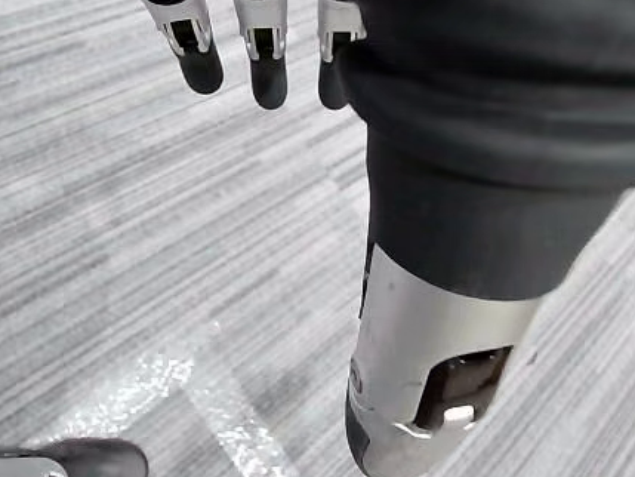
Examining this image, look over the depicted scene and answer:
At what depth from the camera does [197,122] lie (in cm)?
65.6

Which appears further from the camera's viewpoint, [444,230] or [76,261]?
[76,261]

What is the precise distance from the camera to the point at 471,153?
0.057 meters

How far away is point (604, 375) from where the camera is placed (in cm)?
75.8

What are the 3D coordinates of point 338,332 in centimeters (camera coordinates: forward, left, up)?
(63.8, -2.9, -13.2)

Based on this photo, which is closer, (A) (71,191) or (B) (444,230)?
(B) (444,230)

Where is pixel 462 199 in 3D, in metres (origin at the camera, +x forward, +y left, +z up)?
(0.063, -0.020, 0.006)

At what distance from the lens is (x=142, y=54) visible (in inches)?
25.82

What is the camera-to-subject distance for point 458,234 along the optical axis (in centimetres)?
6.6

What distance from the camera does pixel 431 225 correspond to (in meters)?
0.067

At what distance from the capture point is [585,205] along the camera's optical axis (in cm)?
6.2

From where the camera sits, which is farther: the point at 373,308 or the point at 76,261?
the point at 76,261

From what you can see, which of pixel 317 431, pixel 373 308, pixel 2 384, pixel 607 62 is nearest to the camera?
pixel 607 62

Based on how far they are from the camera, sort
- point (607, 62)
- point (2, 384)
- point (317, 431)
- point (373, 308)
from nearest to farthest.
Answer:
point (607, 62)
point (373, 308)
point (2, 384)
point (317, 431)

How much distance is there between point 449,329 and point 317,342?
0.566 metres

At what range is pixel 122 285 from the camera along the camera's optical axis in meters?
0.566

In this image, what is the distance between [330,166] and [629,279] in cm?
60.5

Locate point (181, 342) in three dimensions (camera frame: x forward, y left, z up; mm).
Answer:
(572, 173, -132)

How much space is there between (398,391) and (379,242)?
0.030 m

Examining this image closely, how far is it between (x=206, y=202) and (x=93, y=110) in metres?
0.200

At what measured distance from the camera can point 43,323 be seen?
0.529 metres

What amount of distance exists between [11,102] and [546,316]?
33.90 inches

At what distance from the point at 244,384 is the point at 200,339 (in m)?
0.080
